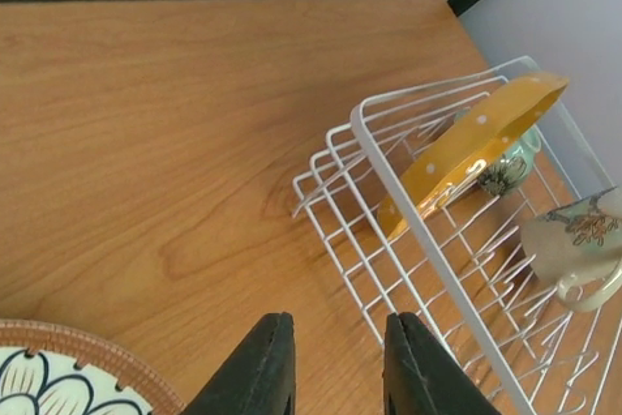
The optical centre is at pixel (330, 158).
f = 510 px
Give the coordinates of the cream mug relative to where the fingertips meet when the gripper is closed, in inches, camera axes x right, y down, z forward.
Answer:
(8.9, 1.7, 14.6)
